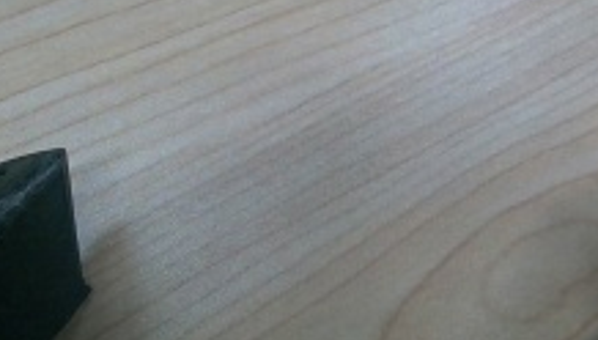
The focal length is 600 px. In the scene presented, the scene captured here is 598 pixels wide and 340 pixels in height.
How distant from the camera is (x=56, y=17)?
0.12 m

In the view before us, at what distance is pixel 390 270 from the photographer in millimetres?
105

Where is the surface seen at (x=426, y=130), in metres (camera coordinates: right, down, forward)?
(0.025, -0.008, 0.115)

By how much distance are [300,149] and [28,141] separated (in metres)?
0.05

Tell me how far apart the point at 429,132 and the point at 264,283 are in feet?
0.14

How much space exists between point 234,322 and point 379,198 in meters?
0.03

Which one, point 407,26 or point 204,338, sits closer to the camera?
point 204,338

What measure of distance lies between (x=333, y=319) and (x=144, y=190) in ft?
0.14

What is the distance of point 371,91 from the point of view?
0.12 metres

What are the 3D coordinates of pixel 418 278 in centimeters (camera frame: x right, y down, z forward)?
(2.1, 1.9, 10.5)

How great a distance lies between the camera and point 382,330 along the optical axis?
0.10m

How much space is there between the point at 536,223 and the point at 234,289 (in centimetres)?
5.6

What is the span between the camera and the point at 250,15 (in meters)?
0.12

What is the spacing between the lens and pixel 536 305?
10.2 cm

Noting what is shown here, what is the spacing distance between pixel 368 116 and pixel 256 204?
1.10 inches

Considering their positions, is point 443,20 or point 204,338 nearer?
point 204,338

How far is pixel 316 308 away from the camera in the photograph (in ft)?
0.34

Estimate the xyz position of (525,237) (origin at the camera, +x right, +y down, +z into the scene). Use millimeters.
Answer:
(41, 12, 107)

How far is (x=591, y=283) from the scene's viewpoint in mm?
104

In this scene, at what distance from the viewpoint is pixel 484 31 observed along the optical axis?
0.405 ft

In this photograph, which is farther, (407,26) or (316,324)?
(407,26)
